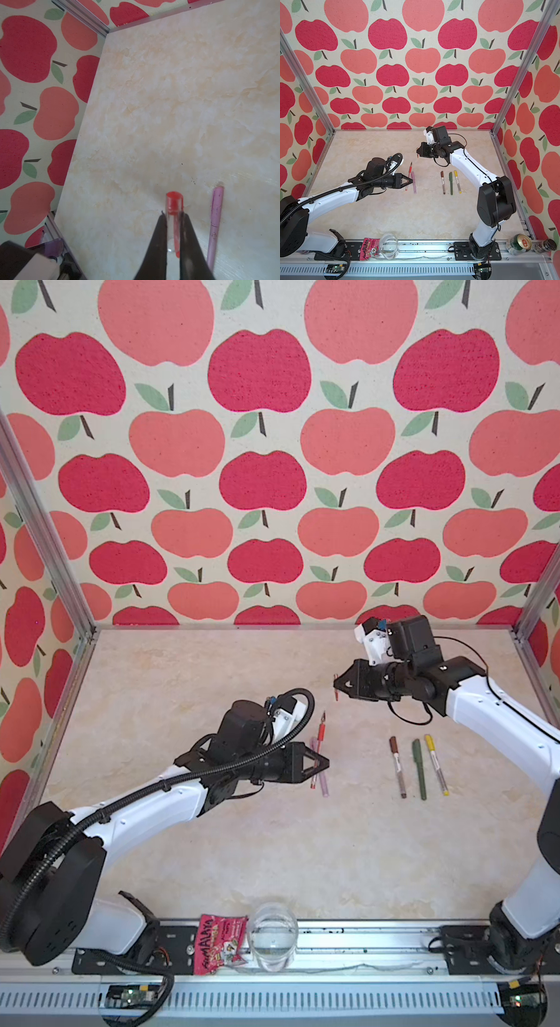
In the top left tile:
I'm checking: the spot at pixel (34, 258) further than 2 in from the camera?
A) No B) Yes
B

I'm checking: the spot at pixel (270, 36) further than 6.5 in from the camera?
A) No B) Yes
B

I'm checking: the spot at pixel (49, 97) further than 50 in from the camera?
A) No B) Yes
A

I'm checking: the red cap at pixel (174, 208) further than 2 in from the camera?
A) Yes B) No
A

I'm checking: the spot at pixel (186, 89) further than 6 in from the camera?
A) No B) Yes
B

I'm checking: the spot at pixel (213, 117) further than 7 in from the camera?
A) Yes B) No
A

